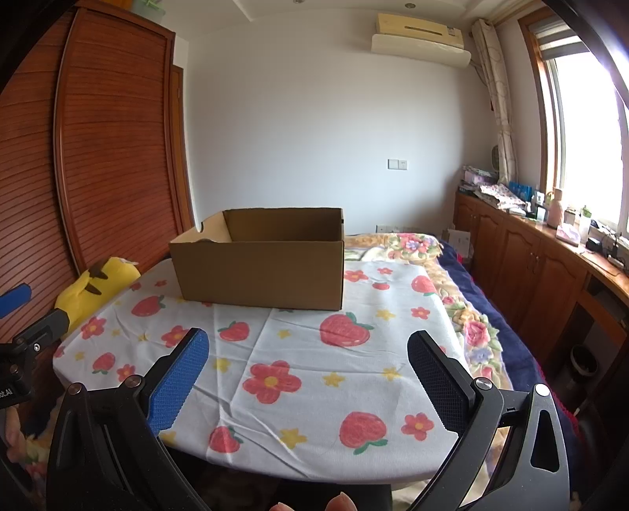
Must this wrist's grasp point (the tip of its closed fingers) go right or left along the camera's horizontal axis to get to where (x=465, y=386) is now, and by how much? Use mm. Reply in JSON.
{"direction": "right", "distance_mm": 49}

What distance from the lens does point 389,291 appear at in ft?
1.44

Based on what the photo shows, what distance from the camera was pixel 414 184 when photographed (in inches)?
74.98

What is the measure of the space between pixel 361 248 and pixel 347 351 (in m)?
1.01

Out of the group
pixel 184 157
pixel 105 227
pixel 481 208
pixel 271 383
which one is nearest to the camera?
pixel 271 383

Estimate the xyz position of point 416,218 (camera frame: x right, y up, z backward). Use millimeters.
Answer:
(989, 380, -2032)

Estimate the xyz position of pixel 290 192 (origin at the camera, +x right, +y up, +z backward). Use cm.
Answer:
(-15.9, 60.4, -209.1)

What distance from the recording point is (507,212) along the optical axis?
1.13 m

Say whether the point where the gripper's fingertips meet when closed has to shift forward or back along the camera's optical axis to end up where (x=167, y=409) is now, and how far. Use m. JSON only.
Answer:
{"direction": "back", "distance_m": 0.068}

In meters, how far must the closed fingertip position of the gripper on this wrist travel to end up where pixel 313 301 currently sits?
0.26

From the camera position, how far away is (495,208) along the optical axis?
1.27 metres

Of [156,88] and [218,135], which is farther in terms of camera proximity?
[218,135]

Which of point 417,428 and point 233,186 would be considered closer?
point 417,428

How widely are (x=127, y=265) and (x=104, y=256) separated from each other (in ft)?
0.71

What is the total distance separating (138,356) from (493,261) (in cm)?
187.4

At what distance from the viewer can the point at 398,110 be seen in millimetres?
1650

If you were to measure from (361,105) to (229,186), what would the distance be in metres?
1.40

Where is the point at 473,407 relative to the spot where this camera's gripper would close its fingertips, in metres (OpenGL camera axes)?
(0.049, -0.008, 0.078)

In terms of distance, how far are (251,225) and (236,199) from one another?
1744 millimetres

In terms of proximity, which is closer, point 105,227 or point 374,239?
point 105,227

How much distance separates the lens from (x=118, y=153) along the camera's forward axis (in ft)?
2.32

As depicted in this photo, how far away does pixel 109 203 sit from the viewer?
0.71 m

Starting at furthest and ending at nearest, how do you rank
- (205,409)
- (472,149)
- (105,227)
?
(472,149) > (105,227) > (205,409)

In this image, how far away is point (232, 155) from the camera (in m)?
1.99

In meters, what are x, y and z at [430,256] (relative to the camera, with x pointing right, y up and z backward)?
(0.643, 0.023, -1.165)

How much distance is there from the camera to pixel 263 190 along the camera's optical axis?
2.10 m

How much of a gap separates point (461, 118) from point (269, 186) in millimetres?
1888
